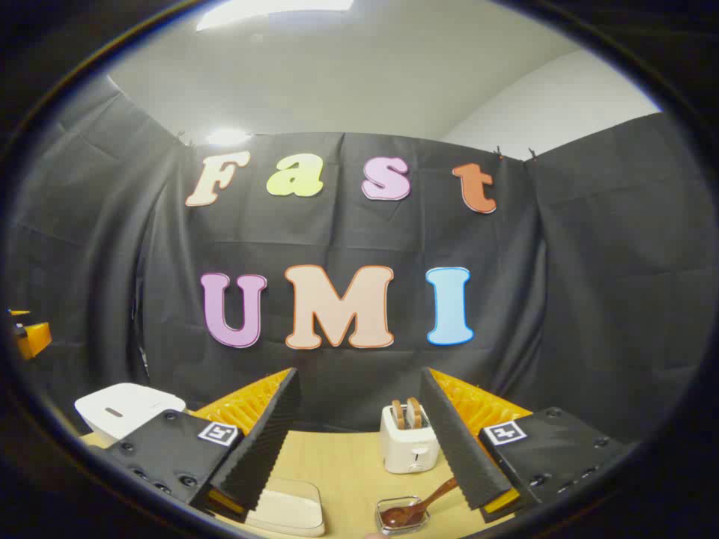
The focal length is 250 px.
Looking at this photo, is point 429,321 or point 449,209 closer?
point 429,321

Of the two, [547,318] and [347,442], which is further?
[547,318]

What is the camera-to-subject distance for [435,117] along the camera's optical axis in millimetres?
1971

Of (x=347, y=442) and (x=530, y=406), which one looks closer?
(x=347, y=442)

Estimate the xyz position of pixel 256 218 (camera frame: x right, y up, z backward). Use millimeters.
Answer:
(-382, 218, -824)

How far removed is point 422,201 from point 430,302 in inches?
17.60

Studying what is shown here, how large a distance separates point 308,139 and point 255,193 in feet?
1.262

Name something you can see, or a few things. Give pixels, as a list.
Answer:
- small clear container (402, 516)
- white rectangular dish (290, 509)

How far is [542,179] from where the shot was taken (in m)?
0.853

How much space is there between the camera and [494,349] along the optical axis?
2.429 feet

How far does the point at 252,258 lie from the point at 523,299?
1.035 metres

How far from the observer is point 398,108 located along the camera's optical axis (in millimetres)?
1906

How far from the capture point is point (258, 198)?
0.846m

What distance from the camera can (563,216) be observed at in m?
0.737

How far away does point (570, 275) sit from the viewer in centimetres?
68.1

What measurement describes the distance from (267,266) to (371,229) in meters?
0.392

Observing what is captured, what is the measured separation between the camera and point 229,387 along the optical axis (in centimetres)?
69.2

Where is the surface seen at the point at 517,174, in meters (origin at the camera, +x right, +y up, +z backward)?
(0.823, 0.574, -0.970)
